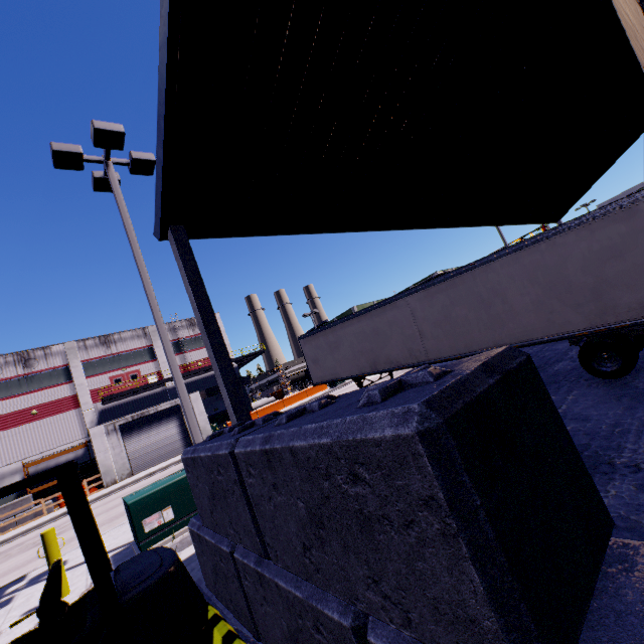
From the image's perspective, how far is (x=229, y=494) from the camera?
2850 mm

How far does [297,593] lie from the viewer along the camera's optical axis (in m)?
2.18

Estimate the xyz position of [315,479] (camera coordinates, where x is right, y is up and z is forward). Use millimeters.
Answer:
(-34, -825, 1688)

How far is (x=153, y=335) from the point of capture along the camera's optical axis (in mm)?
38562

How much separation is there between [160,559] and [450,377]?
9.58 ft

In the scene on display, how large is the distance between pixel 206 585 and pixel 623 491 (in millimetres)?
5758

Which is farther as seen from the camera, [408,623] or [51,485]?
[51,485]

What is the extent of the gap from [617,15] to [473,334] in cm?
918

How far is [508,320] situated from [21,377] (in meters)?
41.0

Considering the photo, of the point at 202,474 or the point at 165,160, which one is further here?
the point at 165,160

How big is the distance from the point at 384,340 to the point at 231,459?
1104 cm

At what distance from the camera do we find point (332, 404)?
2336mm

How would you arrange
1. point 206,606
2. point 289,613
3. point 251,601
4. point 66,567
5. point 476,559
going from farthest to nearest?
point 66,567 → point 251,601 → point 206,606 → point 289,613 → point 476,559

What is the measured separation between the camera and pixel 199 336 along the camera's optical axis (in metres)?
41.9

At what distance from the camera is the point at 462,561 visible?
1.08 m

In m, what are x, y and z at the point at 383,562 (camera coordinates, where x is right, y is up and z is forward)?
(0.27, -1.05, 1.40)

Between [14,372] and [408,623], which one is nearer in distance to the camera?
[408,623]

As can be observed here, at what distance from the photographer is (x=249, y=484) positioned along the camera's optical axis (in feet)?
8.00

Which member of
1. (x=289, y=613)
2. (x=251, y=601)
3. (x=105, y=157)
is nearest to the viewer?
(x=289, y=613)

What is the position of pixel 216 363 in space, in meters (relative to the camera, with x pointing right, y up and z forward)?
(-1.72, -0.68, 5.27)

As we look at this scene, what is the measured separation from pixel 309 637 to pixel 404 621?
124 centimetres

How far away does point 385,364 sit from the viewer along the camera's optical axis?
527 inches

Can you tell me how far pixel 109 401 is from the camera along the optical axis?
33.9m
